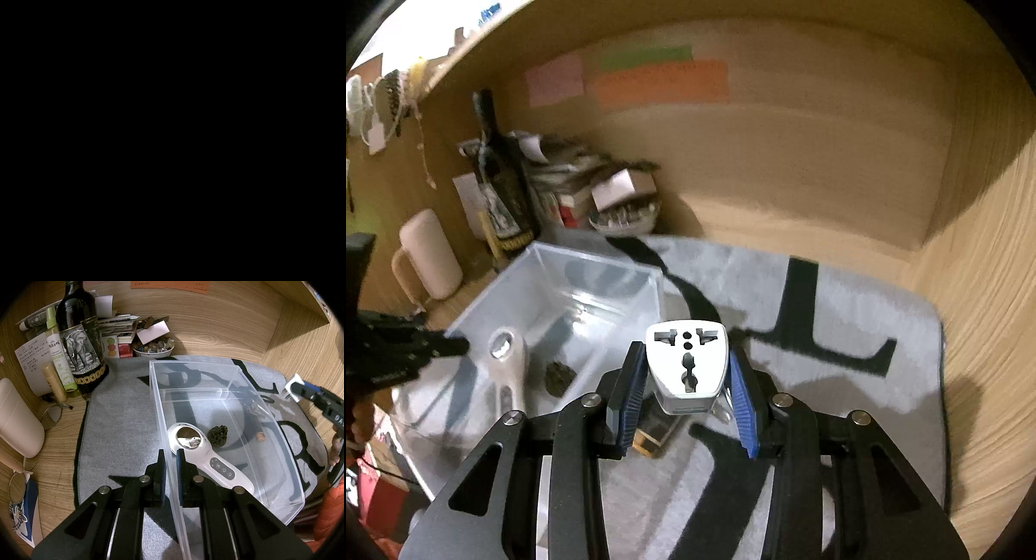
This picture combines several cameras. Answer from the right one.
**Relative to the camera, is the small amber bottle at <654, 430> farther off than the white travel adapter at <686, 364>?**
yes

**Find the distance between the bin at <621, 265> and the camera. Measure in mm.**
about 231 millimeters

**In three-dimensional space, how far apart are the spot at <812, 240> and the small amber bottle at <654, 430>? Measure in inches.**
about 13.2 inches

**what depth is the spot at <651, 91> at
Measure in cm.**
about 31.1 centimeters

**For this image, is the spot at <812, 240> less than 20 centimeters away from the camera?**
no

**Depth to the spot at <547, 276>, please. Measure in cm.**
about 29.2 centimeters

